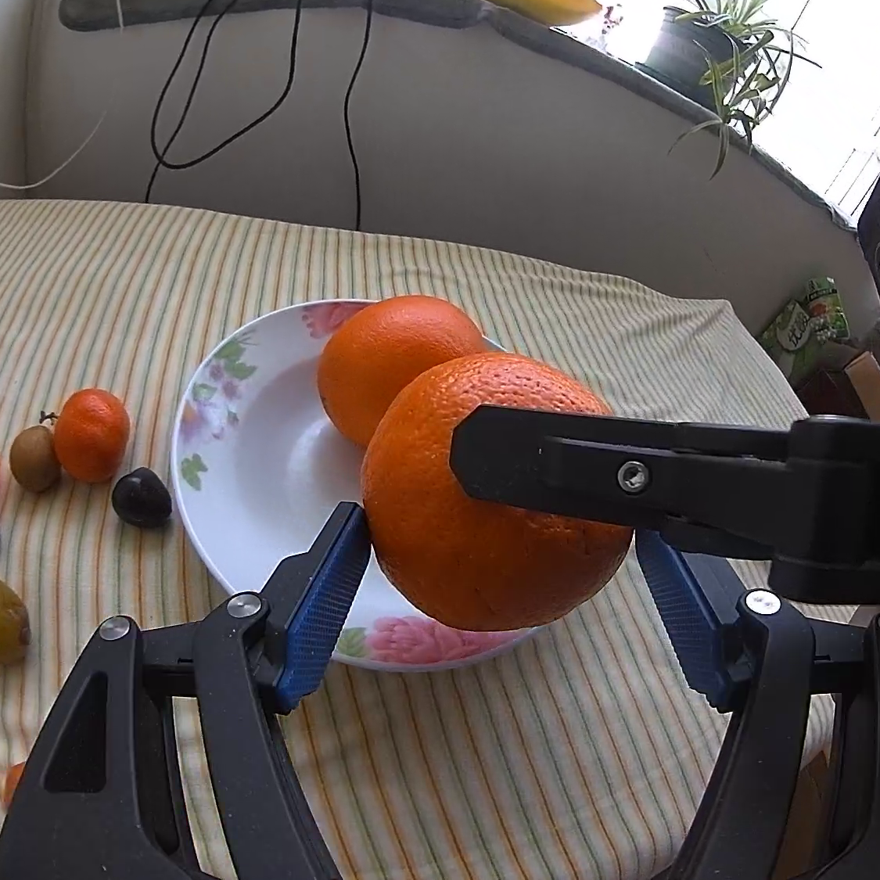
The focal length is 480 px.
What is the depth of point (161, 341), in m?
0.20
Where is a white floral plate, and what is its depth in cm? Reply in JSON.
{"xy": [263, 468], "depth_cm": 17.4}
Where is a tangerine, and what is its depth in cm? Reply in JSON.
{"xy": [397, 338], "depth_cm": 17.9}
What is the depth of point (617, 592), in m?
0.21
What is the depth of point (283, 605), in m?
0.07
